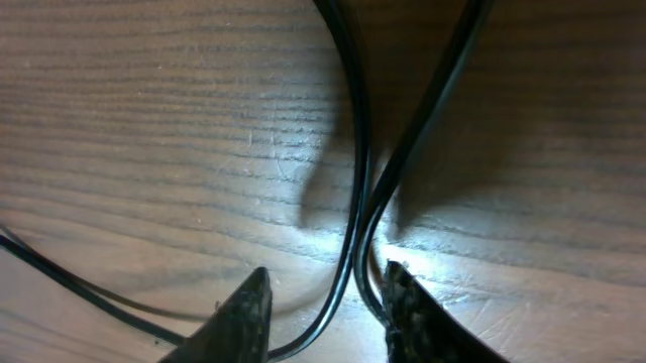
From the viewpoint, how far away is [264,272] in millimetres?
88

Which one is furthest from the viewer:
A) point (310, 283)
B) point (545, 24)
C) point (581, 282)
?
point (310, 283)

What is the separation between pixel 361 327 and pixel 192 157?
8.8 centimetres

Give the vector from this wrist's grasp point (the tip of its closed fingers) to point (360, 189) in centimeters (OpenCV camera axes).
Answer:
(1.3, -3.2, 0.5)

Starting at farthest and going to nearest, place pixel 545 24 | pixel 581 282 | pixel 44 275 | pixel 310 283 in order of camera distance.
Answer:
pixel 44 275 → pixel 310 283 → pixel 581 282 → pixel 545 24

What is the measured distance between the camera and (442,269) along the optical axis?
0.106 meters

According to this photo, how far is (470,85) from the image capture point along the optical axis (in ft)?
0.268

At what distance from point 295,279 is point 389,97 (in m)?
0.074

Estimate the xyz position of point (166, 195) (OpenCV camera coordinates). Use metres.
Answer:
(-0.057, 0.006, 0.121)

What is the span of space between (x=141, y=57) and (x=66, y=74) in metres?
0.032

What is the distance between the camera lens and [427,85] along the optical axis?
84mm

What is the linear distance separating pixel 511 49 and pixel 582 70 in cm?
1.6

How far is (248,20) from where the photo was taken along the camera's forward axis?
0.088m

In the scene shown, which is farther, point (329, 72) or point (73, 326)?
point (73, 326)

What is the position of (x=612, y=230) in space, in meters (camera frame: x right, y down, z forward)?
(0.079, 0.014, 0.088)

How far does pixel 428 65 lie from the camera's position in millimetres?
82

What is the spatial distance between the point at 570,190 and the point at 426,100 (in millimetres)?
45

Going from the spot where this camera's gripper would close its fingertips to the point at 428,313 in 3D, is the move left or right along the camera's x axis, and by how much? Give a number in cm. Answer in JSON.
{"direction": "right", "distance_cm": 2.3}

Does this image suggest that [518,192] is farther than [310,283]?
No

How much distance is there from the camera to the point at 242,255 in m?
0.124

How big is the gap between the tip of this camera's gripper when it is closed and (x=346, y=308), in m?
0.032

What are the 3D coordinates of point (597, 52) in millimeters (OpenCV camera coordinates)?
(62, -29, 73)

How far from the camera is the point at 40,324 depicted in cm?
18.6

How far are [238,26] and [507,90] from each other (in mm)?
72

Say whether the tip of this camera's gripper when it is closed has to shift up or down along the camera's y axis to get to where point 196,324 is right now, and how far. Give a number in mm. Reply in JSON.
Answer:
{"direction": "down", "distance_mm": 31}

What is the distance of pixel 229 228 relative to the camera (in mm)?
120
